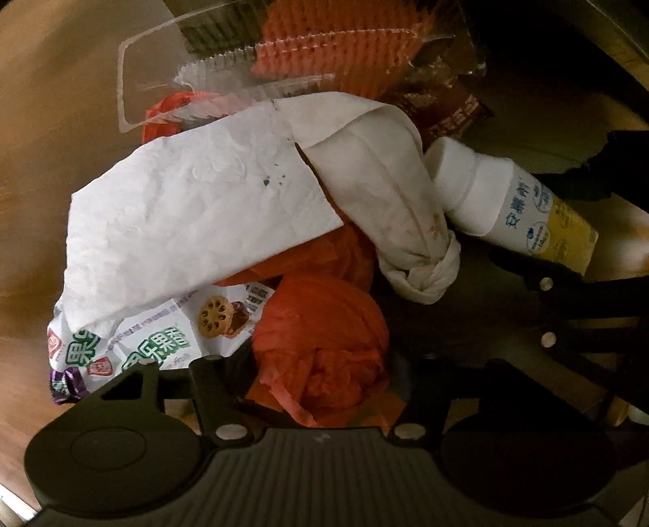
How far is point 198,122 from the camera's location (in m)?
0.142

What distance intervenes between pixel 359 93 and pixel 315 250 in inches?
3.55

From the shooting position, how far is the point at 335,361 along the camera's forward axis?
12.1cm

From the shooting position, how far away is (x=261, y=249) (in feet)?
0.389

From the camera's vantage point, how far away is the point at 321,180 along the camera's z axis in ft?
0.456

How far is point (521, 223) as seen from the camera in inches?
5.18

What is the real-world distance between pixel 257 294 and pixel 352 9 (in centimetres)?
17.0

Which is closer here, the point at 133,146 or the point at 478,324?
the point at 133,146

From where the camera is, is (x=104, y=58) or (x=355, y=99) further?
(x=104, y=58)

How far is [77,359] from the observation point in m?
0.134

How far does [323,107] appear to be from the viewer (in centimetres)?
12.3

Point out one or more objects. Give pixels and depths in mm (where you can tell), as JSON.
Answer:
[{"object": "clear plastic clamshell", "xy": [227, 61]}, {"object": "crumpled bag", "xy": [325, 349], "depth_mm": 121}, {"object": "twisted white tissue", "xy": [390, 211], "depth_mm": 133}, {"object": "wooden floor", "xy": [49, 122]}, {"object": "printed snack wrapper", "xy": [154, 345], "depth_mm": 157}, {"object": "creased white paper sheet", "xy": [195, 219], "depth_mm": 116}]

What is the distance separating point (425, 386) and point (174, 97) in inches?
7.18

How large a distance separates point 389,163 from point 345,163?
1.9 cm

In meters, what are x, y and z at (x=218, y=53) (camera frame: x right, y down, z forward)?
(-0.060, -0.126, 0.139)

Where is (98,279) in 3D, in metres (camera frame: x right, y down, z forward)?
(-0.088, 0.004, 0.097)

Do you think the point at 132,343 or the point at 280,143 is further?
the point at 132,343

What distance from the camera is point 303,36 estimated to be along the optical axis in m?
0.134
